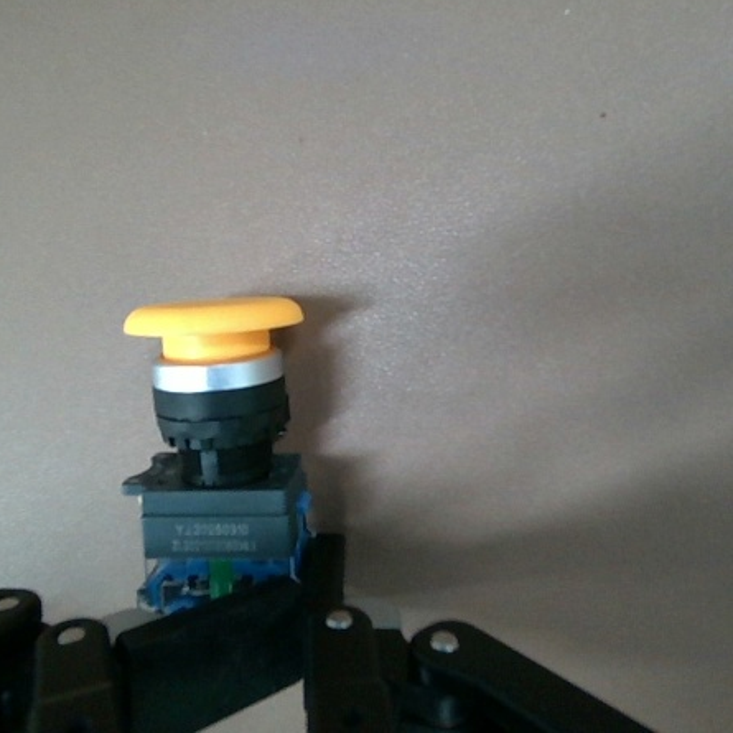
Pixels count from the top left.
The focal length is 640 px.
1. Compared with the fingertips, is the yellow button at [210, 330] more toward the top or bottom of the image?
Top
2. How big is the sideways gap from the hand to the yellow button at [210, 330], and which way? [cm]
Left by 2.0 cm
